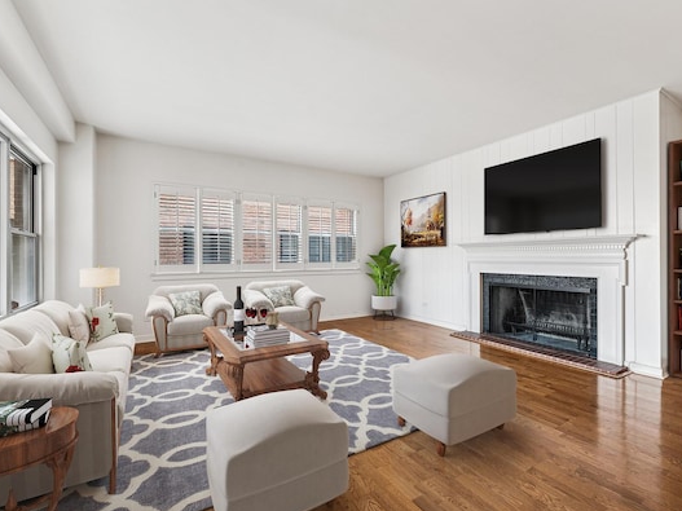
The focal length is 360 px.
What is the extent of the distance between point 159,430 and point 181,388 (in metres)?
0.83

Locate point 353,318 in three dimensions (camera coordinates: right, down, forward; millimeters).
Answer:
(278, 1246, 7121)

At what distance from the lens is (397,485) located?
78.3 inches

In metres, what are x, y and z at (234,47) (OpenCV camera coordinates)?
(-0.85, -1.69, 3.00)

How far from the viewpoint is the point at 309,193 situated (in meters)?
6.91

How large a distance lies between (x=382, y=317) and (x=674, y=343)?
4476mm

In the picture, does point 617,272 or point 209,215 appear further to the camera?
point 209,215

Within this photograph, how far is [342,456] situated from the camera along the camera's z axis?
6.01 feet

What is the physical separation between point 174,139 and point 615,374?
628 cm

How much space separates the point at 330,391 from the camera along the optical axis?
335cm

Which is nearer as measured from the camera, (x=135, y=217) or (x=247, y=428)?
(x=247, y=428)

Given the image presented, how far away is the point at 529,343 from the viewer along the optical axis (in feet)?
15.7

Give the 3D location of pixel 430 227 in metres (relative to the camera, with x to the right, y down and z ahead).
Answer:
(1.64, -0.52, 6.48)

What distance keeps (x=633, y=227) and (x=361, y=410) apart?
11.5ft

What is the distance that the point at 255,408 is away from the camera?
195 cm

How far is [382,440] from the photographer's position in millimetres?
2476

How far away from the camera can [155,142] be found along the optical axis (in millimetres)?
5651

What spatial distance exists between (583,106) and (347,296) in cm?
493

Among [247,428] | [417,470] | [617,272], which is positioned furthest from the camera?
[617,272]

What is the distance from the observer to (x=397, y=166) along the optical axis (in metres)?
6.75

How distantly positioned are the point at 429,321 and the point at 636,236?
359 cm

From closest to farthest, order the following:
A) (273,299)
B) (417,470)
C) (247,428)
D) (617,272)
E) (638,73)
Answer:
(247,428), (417,470), (638,73), (617,272), (273,299)

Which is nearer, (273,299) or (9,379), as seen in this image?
(9,379)
